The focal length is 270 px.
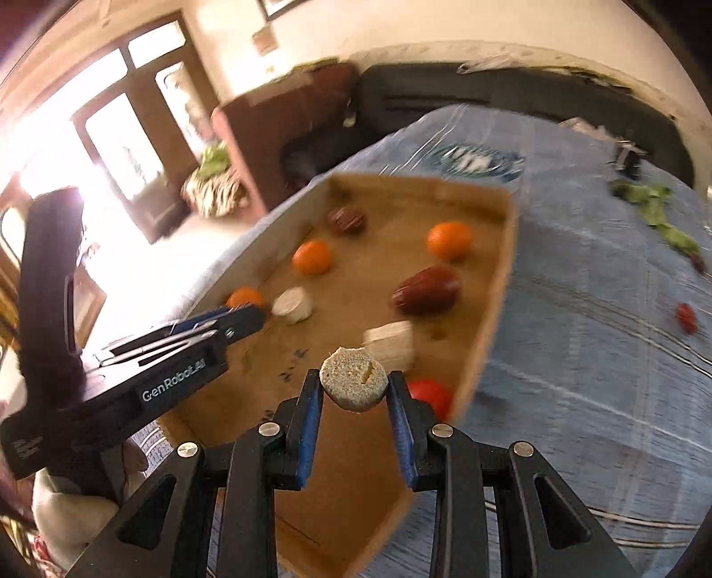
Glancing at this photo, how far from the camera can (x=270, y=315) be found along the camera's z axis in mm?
220

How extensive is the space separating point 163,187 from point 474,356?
340.9 cm

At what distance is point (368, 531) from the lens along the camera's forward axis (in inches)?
4.38

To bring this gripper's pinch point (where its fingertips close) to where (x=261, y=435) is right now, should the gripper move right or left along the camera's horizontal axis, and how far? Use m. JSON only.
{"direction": "left", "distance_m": 0.028}

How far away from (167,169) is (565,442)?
11.431 ft

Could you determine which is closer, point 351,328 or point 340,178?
point 351,328

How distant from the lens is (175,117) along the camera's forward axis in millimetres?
2022

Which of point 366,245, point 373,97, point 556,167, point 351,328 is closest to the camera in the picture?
point 351,328

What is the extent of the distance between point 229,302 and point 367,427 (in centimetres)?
14.8

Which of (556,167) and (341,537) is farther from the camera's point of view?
(556,167)

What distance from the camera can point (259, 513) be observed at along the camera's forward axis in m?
0.04

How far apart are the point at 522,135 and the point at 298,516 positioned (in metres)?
0.61

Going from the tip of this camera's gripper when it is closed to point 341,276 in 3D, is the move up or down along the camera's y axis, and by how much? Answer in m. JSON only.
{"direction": "up", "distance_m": 0.062}

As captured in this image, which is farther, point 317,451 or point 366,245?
point 366,245

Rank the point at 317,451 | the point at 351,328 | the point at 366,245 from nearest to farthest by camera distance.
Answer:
1. the point at 317,451
2. the point at 351,328
3. the point at 366,245

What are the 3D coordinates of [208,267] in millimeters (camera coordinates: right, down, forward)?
(-171, -47, 292)

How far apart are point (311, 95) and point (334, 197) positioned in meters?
1.41

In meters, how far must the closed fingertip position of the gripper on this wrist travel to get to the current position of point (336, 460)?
0.06

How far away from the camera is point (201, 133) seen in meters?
2.36

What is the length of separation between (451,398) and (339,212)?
0.650 ft

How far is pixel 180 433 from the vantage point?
0.500 ft

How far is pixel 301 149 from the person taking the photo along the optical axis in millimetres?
1225

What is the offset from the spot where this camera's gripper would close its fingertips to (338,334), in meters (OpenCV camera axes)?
(-0.011, -0.017, 0.064)

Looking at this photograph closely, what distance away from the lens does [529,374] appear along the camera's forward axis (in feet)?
0.47

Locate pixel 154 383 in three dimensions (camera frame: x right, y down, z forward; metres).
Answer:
(-0.069, 0.027, 0.075)

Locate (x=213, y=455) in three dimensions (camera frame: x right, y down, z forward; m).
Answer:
(-0.042, 0.045, 0.066)

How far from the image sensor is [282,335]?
20.5cm
